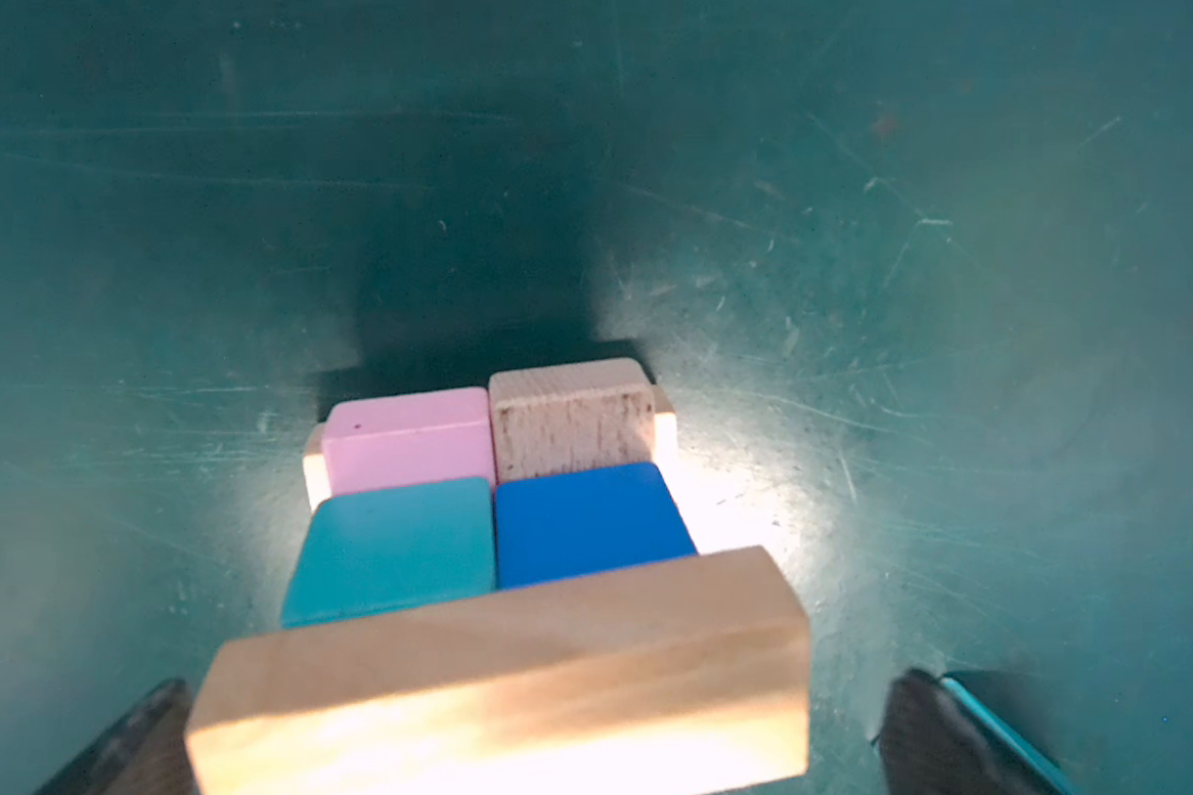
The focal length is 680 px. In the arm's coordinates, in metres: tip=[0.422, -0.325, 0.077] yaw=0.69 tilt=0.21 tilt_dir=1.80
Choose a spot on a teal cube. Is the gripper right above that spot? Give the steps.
Teal cube: pixel (399, 549)
Spot straight below the gripper: (536, 706)
Gap right in the picture ≈ -0.020 m
Gap up in the picture ≈ 0.012 m
Picture right, in the arm's axes = (cos(yaw), sin(yaw)) = (cos(0.69), sin(0.69)) = (0.771, 0.637)
Picture up, in the arm's axes = (-sin(yaw), cos(yaw)) = (-0.637, 0.771)
Move = gap right × picture right + gap up × picture up = -0.020 × (0.771, 0.637) + 0.012 × (-0.637, 0.771) = (-0.023, -0.003) m
New position = tip + move = (0.422, -0.325) + (-0.023, -0.003) = (0.399, -0.328) m
Distance to move = √((-0.023)² + (-0.003)²) = 0.023 m
Lined up (within 0.02 m)? 0.023 ≥ 0.02, so no
